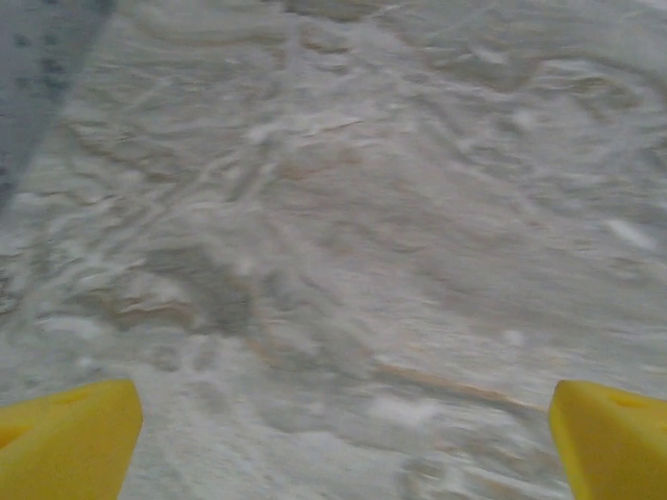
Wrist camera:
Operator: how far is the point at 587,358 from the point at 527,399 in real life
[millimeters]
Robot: It comes to 46 millimeters.
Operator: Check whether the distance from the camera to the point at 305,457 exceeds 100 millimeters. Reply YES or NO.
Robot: YES
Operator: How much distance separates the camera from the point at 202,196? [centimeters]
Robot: About 29 centimeters.
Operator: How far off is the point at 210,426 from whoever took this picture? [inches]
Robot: 9 inches or so.
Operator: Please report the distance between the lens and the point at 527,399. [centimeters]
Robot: Roughly 24 centimeters from the viewpoint.
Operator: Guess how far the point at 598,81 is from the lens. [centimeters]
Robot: Estimated at 32 centimeters.
